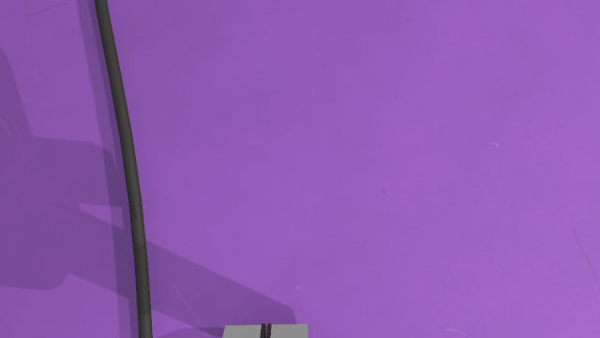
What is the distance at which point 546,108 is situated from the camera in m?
0.139

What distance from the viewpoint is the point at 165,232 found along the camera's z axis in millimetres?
151

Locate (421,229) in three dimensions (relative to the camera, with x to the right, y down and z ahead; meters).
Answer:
(0.040, 0.020, 0.140)

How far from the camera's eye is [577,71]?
139mm

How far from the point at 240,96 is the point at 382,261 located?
7.5 cm

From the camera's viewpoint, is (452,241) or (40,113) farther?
(40,113)

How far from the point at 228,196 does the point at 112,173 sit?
1.75 inches

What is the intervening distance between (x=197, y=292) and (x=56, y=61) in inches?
4.01

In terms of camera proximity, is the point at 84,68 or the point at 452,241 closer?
the point at 452,241

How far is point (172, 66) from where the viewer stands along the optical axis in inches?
6.16

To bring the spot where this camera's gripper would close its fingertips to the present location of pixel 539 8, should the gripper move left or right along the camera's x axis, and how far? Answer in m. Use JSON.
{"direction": "right", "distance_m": 0.090}

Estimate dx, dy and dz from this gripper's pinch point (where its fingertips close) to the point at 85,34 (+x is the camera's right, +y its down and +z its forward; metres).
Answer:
(-0.070, -0.105, 0.023)

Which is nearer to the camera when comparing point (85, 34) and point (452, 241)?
point (452, 241)

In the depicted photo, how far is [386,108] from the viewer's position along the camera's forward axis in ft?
0.477

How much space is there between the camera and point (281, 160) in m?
0.148

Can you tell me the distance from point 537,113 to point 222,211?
0.110 meters

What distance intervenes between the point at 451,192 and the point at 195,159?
0.088 metres

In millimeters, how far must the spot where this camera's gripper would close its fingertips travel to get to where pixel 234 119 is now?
74

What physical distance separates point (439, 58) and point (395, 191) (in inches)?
1.86

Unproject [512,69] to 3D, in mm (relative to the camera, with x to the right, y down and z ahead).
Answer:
(70, -33, 141)

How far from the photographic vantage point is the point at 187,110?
154 millimetres

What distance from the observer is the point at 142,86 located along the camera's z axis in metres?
0.157

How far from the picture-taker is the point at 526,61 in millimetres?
141

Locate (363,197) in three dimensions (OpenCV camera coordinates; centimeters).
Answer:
(2.1, 1.0, 14.3)
